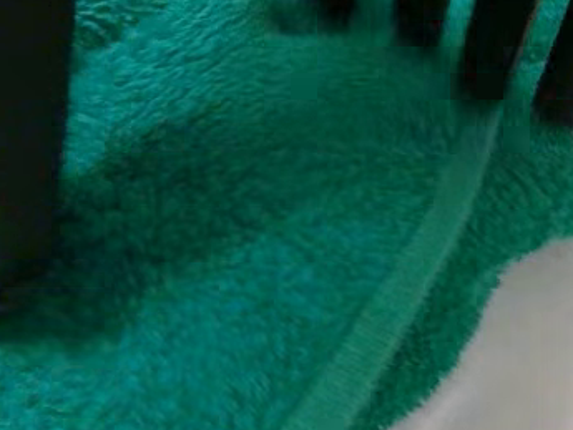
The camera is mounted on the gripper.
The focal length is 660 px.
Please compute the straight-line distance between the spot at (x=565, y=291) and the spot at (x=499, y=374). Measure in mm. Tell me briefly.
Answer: About 33mm apart.
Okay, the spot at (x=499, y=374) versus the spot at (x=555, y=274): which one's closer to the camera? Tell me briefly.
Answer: Should be the spot at (x=499, y=374).
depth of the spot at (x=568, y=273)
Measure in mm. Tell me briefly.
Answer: 161mm, roughly.
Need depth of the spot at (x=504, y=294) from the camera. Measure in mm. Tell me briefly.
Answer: Its depth is about 155mm.
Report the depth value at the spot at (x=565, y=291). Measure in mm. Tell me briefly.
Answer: Approximately 156mm.
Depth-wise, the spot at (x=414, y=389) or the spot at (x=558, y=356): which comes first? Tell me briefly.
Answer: the spot at (x=414, y=389)
